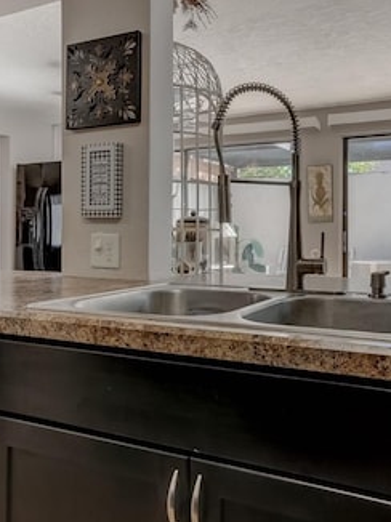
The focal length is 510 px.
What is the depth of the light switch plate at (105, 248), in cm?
172.1
